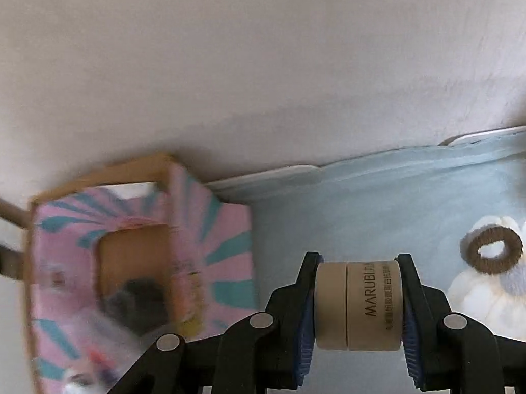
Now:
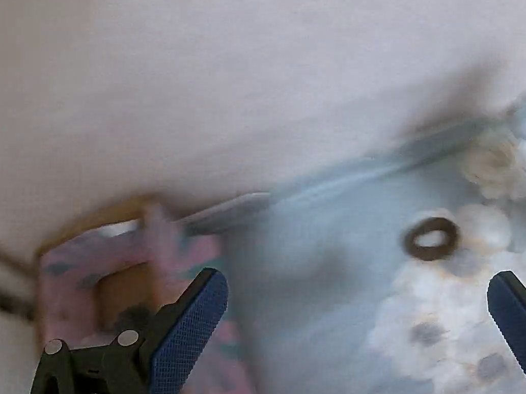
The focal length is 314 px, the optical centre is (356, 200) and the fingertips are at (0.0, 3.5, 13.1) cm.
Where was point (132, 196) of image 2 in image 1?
[150, 153]
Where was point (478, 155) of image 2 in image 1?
out of view
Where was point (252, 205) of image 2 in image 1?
[296, 179]
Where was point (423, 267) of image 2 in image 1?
[479, 279]
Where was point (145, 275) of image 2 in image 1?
[162, 243]
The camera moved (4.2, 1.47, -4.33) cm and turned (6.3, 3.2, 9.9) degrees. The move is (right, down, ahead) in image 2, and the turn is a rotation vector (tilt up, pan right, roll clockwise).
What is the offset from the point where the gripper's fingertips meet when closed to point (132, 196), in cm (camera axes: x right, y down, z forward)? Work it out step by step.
Match in image 1: (150, 153)
Lens distortion: too large to triangulate
Estimated depth ≈ 24.1 cm
Right of the camera ≈ -21.2 cm
Down from the camera ≈ -0.3 cm
Offset = (right, down, depth) − fingertips = (-21.2, -0.3, 24.1) − (0.0, 3.5, 13.1) = (-21.2, -3.8, 11.0) cm
Between the fingers? no
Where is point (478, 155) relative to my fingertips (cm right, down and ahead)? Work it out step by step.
Match in image 1: out of view, so can't triangulate
Estimated depth ≈ 34.2 cm
Right of the camera ≈ 14.1 cm
Down from the camera ≈ -5.2 cm
Offset = (right, down, depth) − fingertips = (14.1, -5.2, 34.2) − (0.0, 3.5, 13.1) = (14.1, -8.7, 21.1) cm
Between the fingers? no
